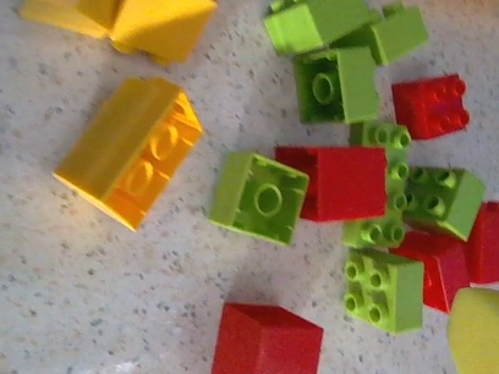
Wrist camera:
For someone facing the camera, would it be right to tell them the red lego at pixel 428,105 is on their left compared to the red block at pixel 266,362?
=> Yes.
With the gripper at the image centre, which of its sides is more likely to bump the red lego at pixel 428,105, left or right?
=> Right.
